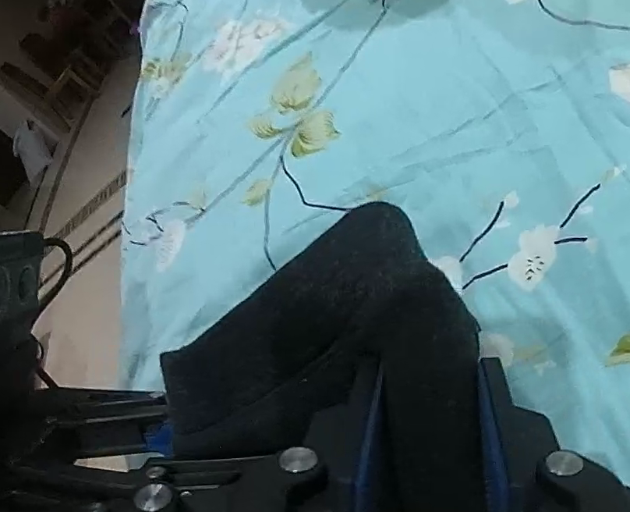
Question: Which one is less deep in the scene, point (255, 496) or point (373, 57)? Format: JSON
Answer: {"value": "point (255, 496)"}

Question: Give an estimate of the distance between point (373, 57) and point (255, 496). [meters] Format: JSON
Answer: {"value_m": 0.235}

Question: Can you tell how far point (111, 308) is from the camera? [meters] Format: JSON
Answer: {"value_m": 1.888}

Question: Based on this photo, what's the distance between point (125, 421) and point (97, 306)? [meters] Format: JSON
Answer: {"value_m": 2.005}

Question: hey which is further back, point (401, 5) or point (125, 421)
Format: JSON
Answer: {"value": "point (401, 5)"}

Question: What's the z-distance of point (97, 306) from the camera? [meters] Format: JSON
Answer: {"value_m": 1.978}

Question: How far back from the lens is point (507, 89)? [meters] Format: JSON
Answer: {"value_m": 0.189}

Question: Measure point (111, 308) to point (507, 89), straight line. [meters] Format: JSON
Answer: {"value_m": 1.969}

